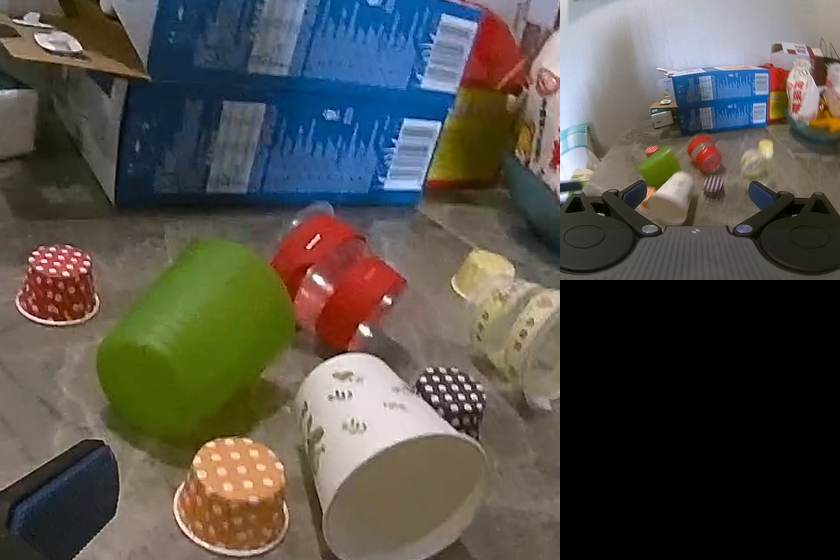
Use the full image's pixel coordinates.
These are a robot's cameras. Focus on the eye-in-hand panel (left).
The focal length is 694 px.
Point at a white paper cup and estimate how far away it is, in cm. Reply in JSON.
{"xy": [387, 460], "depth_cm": 25.0}
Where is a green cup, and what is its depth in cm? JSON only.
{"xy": [196, 340], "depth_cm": 30.0}
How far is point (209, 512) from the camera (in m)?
0.26
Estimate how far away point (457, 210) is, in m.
0.70
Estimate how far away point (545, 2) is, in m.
0.85
